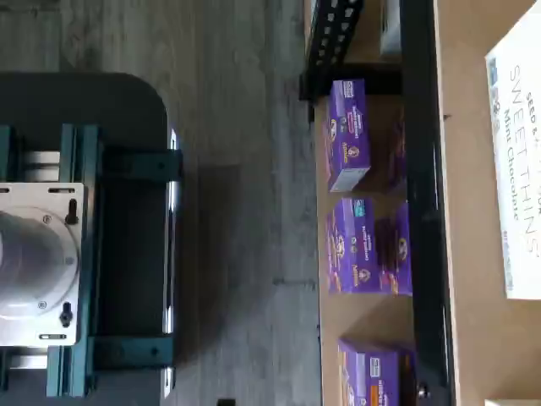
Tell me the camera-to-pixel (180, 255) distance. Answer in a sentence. Measured from the camera, pixel (180, 255) is 39.6 inches away.
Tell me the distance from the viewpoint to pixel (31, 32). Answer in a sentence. The estimated depth of pixel (31, 32) from the camera is 41.9 inches.
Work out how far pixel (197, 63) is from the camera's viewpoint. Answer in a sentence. The camera sees pixel (197, 63) at a depth of 41.5 inches.
